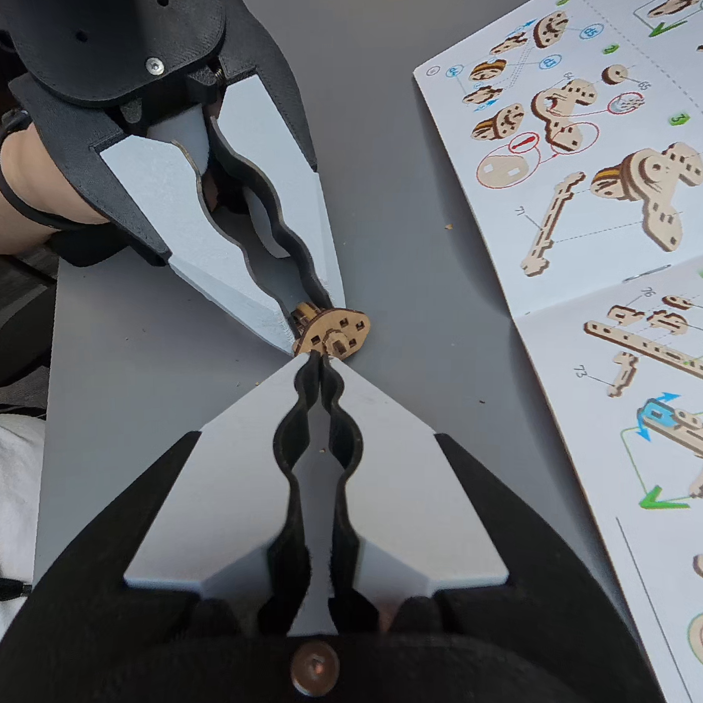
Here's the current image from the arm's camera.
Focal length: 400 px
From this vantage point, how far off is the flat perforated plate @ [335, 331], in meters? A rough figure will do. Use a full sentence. From where the picture was taken, the flat perforated plate @ [335, 331] is about 0.16 metres away.
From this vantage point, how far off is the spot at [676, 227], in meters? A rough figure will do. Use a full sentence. From where the picture was taken, the spot at [676, 227] is about 0.14 metres away.
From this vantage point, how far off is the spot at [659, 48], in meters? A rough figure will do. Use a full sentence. From where the picture was taken, the spot at [659, 48] is about 0.16 metres away.
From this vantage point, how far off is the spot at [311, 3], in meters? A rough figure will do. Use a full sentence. From where the picture was taken, the spot at [311, 3] is about 0.29 metres away.
